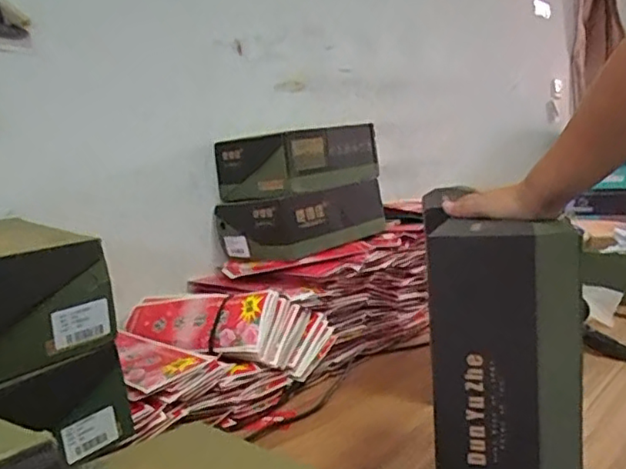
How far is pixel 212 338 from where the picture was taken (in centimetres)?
102.5

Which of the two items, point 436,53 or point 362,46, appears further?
point 436,53

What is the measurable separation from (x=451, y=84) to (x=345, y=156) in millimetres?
1115

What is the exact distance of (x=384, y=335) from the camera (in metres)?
1.28

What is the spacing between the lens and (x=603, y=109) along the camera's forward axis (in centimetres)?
56.5

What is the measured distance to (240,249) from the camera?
126.3cm

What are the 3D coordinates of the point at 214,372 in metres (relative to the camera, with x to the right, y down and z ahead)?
(-0.152, 0.214, 0.928)

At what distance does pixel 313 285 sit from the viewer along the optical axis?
1.14m

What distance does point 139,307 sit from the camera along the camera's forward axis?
3.723 feet

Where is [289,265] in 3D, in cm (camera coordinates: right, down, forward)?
(-4.7, 6.1, 118.3)

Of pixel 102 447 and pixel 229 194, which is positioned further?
pixel 229 194

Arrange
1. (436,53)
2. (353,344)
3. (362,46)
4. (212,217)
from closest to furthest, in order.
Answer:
1. (353,344)
2. (212,217)
3. (362,46)
4. (436,53)

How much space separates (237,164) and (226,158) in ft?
0.12

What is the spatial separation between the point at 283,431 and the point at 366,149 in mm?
690

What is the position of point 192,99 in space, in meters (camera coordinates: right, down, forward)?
(-0.259, -0.291, 1.294)

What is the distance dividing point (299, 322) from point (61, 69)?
0.59 meters

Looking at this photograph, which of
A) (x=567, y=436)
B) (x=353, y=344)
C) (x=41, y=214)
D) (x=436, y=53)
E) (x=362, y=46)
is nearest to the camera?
(x=567, y=436)

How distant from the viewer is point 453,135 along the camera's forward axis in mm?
2253

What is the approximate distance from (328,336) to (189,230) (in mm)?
384

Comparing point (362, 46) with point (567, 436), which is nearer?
point (567, 436)

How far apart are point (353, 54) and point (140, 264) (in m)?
0.81

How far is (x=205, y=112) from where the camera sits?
133.5cm

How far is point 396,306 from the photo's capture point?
1315 millimetres
